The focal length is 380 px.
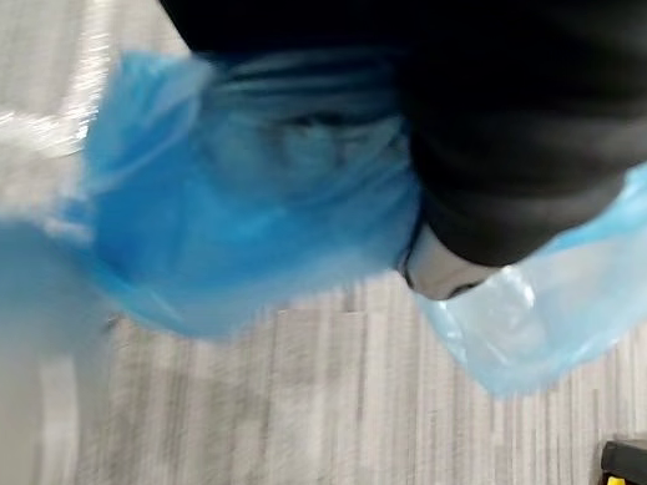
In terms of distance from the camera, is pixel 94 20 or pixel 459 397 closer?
pixel 94 20

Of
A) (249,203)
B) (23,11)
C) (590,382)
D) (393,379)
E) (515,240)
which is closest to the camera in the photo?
(515,240)

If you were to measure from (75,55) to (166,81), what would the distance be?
55.5 cm

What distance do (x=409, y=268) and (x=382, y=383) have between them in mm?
626

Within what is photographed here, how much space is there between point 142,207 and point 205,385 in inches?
19.86

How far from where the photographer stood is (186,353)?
1.750ft

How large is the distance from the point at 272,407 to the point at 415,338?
30.6cm

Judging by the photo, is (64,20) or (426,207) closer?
(426,207)

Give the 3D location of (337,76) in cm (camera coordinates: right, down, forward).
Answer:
(0.3, -2.9, 6.8)

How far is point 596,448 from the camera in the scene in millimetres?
960

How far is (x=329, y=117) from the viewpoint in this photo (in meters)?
0.07

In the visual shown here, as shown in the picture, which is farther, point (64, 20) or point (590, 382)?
point (590, 382)

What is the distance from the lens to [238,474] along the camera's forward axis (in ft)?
1.78

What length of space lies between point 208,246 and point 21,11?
0.60 metres

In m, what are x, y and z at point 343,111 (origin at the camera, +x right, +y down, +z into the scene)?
(0.004, -0.025, 0.073)

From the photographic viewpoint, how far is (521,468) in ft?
2.67

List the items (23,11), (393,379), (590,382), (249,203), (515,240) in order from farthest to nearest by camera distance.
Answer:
(590,382), (393,379), (23,11), (249,203), (515,240)

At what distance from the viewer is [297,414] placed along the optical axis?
23.31 inches

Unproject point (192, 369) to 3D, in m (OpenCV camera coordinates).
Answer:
(-0.179, 0.175, 0.533)

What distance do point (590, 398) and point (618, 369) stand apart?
0.623ft

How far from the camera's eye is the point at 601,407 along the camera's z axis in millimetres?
995

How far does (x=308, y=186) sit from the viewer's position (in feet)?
0.27

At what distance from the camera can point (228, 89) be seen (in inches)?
3.13
